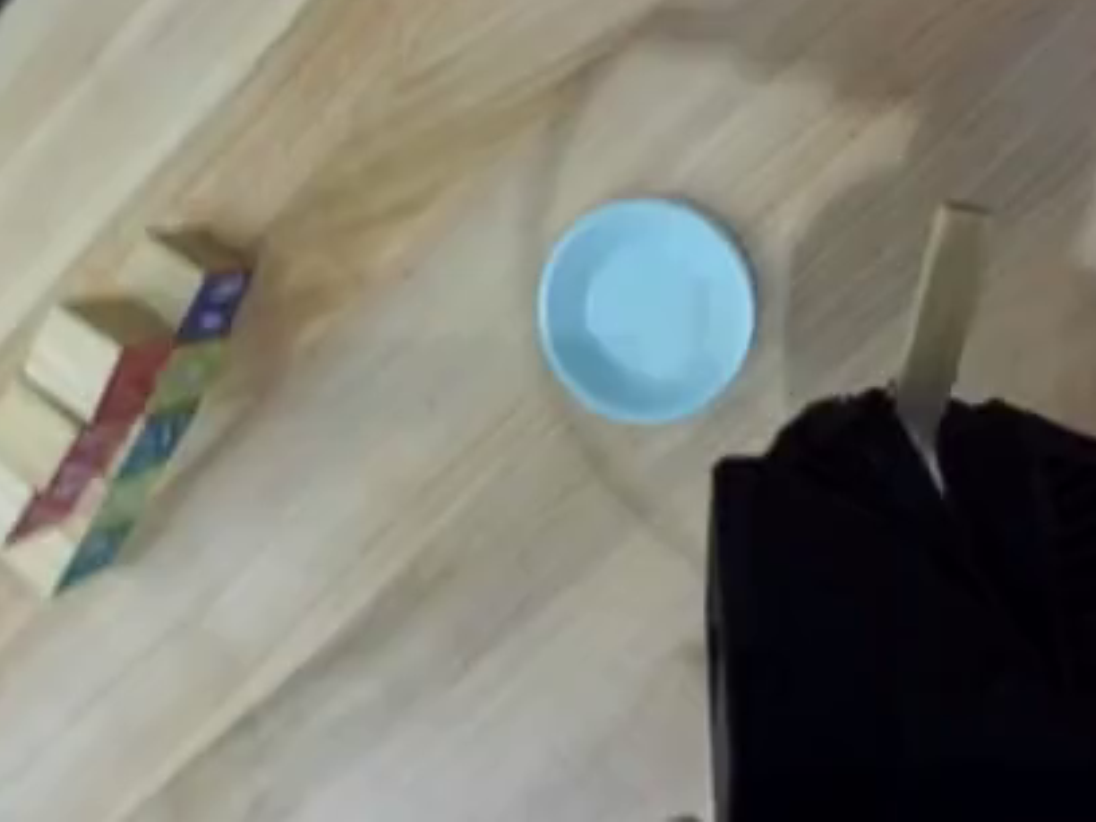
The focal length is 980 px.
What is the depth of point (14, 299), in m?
0.408
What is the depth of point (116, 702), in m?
0.430
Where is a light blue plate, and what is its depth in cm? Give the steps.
Location: (646, 302)
Edges: (646, 200), (646, 423)
Span in the image = 423 − 200 = 223 px
True span ≈ 8.0 cm
Depth = focal length × true span / span in the image = 980 × 8.0 / 223 = 35.2 cm
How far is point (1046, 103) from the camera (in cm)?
32.7
